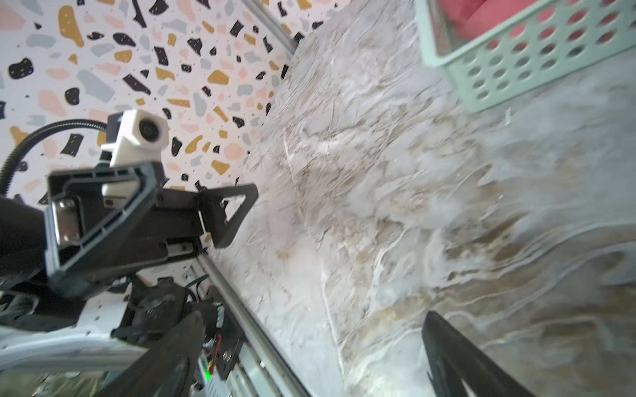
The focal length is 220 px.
depth of the spot at pixel (117, 100): 55.4 cm.
d(the spot at pixel (117, 100), the spot at pixel (533, 284)): 80.5 cm.
the spot at pixel (253, 284) vs the spot at pixel (533, 284) farther: The spot at pixel (253, 284).
the spot at pixel (92, 361) depth estimate: 36.0 cm.
nearest to cam (the spot at pixel (495, 106)|the spot at pixel (235, 351)): The spot at pixel (495, 106).
